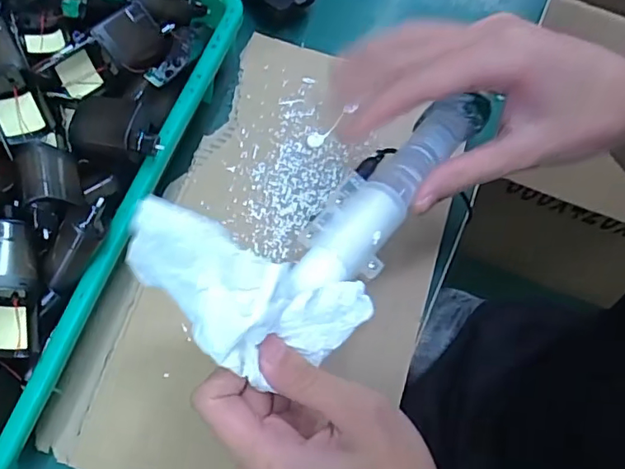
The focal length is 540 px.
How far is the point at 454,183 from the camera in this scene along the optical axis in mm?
303

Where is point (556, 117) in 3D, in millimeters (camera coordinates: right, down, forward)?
(118, -56, 293)

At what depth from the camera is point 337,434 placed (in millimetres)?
241

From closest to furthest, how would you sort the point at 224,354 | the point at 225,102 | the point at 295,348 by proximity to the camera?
1. the point at 224,354
2. the point at 295,348
3. the point at 225,102

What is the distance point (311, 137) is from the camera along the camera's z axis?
441 millimetres

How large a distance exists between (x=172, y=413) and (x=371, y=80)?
0.309 metres

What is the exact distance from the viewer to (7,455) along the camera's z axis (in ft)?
0.879

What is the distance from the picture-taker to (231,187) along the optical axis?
0.415 metres

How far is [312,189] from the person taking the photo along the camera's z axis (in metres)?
0.424

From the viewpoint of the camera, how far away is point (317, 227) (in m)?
0.278

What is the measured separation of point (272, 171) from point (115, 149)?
0.420ft

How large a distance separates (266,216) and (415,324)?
5.30 inches

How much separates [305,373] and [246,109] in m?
0.265

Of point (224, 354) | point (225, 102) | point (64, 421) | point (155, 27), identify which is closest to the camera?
point (224, 354)

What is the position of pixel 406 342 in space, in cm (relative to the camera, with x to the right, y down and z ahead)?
(6.6, 7.9, 39.6)

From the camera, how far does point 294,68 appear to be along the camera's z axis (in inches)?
18.38

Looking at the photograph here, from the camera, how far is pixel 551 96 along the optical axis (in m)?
0.287

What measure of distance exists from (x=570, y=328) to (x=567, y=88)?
22.4 centimetres

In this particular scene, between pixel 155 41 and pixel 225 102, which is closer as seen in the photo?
pixel 155 41

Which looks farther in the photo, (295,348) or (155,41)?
(155,41)

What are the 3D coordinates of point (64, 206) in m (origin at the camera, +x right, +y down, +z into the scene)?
(-0.144, -0.017, 0.302)

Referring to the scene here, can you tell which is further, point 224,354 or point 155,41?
point 155,41

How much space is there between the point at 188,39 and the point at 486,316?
0.335m
